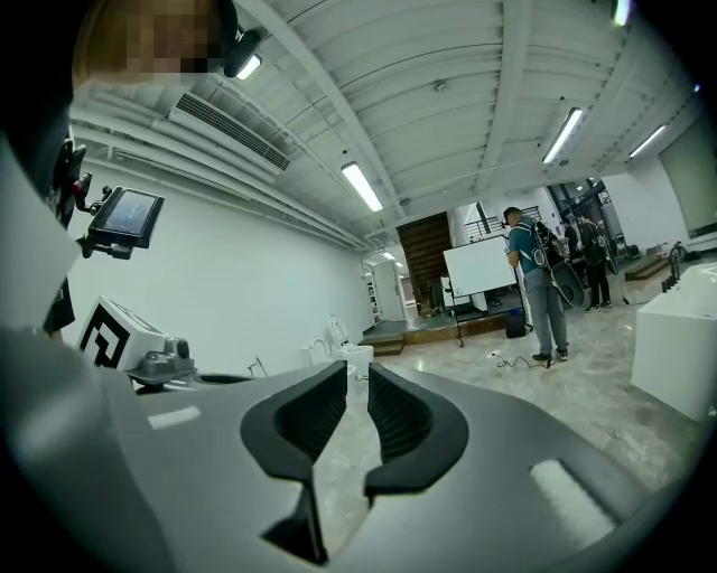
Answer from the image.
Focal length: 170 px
How far would I have to move to get from the spot at pixel (499, 370) to the spot at pixel (320, 281) in a straight line, in feet? A rough figure will do. Digits only.

9

What's the camera's distance to the spot at pixel (448, 138), in feet? A rough figure will do. Digits only.

5

Say the depth of the spot at pixel (320, 281). Answer in feet. A rough figure will do. Digits only.

10

